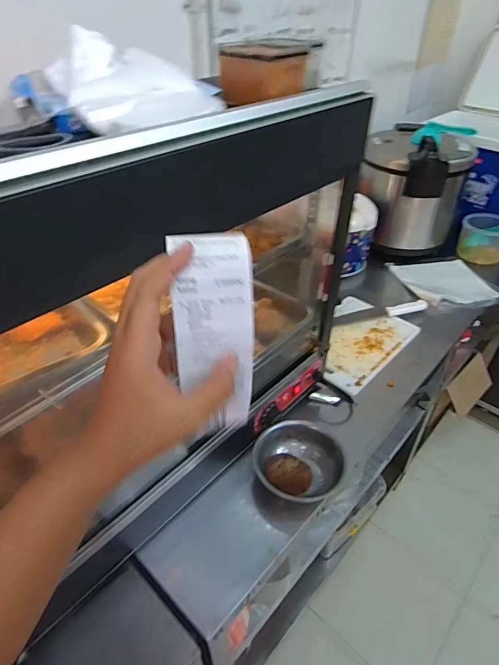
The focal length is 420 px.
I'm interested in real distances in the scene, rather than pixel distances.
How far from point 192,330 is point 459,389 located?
1507 millimetres

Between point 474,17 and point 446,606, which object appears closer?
point 446,606

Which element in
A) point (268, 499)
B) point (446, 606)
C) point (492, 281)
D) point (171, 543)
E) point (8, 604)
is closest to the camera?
point (8, 604)

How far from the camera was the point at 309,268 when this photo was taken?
33.84 inches

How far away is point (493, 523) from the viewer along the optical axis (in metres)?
1.437

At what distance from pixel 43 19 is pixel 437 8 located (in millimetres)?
1404

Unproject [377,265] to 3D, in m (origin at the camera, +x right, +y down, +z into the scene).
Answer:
(0.450, -0.237, 1.465)

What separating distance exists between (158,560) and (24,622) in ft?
1.512

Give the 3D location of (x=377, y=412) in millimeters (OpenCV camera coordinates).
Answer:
(297, 187, 967)

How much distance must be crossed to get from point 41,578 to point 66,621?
451mm

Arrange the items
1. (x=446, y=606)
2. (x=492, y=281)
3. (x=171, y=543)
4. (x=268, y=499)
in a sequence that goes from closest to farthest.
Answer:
(x=171, y=543), (x=268, y=499), (x=446, y=606), (x=492, y=281)

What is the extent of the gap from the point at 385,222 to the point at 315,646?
1.327 metres

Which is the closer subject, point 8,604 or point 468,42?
point 8,604

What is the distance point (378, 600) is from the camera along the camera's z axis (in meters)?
1.244

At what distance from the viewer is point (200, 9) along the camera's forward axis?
84.8cm

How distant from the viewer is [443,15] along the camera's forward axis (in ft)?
4.883

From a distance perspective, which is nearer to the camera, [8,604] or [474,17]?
[8,604]

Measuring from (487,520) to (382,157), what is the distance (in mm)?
1287

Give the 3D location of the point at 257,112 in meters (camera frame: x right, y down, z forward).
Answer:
(0.009, -0.262, 0.492)

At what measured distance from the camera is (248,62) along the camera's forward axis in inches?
20.42

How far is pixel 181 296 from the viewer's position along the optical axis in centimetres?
28.6

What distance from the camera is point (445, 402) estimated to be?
61.49 inches

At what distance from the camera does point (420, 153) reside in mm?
1220
